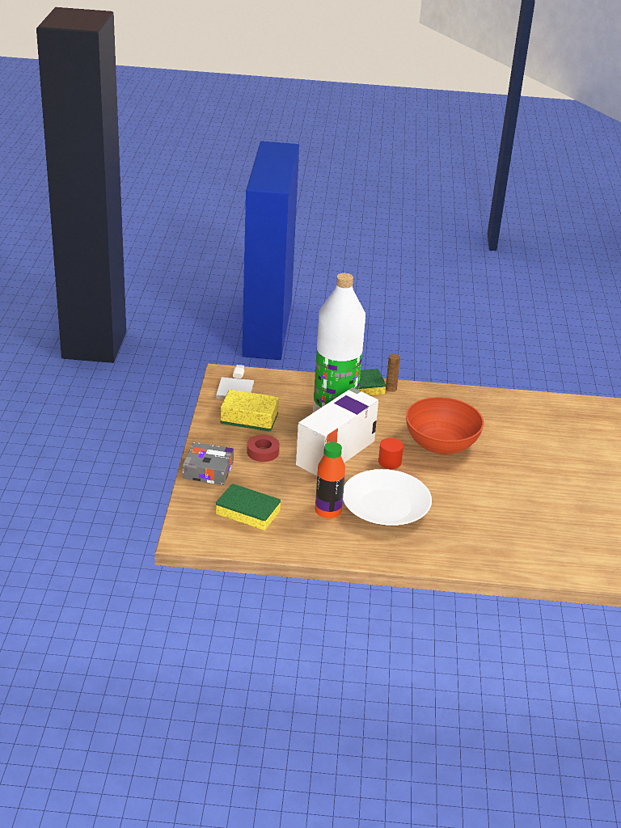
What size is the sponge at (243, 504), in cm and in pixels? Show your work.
Real span ≈ 10.3 cm
Edges: (220, 497), (275, 515)
Span in the image = sqrt((275 - 220)^2 + (515 - 497)^2) = 58 px
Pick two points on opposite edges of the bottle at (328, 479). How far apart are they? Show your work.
Real span ≈ 4.8 cm
Edges: (317, 479), (344, 481)
Span in the image = sqrt((344 - 317)^2 + (481 - 479)^2) = 27 px
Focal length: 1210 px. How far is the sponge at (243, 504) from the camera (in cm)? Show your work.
Depth = focal length * real span / span in the image = 1210 * 10.3 / 58 = 214.9 cm
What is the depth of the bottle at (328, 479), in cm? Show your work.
Depth = focal length * real span / span in the image = 1210 * 4.8 / 27 = 215.1 cm
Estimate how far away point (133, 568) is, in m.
3.244
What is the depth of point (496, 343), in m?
4.326
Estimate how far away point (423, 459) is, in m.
2.297
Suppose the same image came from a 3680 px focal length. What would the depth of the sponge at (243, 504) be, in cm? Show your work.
Depth = focal length * real span / span in the image = 3680 * 10.3 / 58 = 653.5 cm
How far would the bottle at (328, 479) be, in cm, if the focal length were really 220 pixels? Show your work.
Depth = focal length * real span / span in the image = 220 * 4.8 / 27 = 39.1 cm
